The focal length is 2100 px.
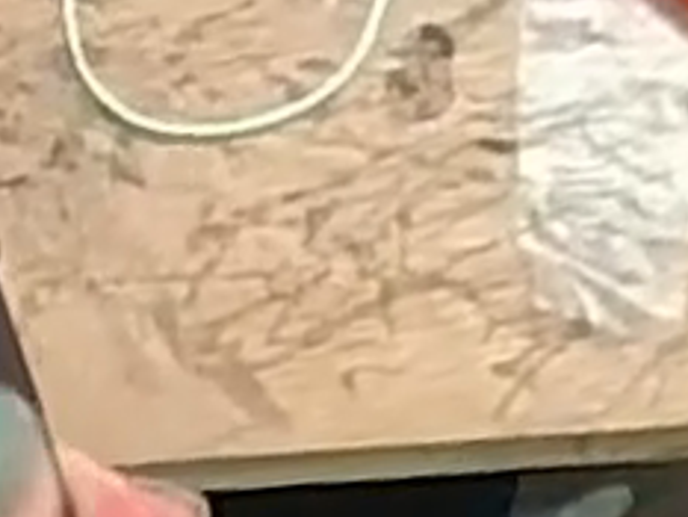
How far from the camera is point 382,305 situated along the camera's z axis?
0.361 meters

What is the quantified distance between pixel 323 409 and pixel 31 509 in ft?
0.491

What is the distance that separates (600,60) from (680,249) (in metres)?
0.040

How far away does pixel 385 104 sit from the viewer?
0.381m

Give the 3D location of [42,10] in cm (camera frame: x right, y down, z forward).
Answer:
(-5.6, -4.7, 39.1)

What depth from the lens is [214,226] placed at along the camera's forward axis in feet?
1.211

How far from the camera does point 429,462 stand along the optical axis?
35.3 cm

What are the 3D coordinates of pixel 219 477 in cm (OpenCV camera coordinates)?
(-2.0, 3.6, 34.6)

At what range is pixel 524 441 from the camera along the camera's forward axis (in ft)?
1.162

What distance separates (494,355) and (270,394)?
38 millimetres

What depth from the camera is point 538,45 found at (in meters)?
0.387

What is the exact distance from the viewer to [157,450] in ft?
1.123

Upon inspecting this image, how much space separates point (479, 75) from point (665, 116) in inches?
1.33

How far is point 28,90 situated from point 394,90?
0.219ft

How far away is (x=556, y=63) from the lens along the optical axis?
38.5 cm

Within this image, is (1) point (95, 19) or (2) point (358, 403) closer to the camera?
(2) point (358, 403)

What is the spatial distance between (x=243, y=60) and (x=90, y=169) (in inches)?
1.42

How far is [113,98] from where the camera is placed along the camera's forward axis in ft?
1.251

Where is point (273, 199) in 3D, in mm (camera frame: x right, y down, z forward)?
(-13, -10, 372)
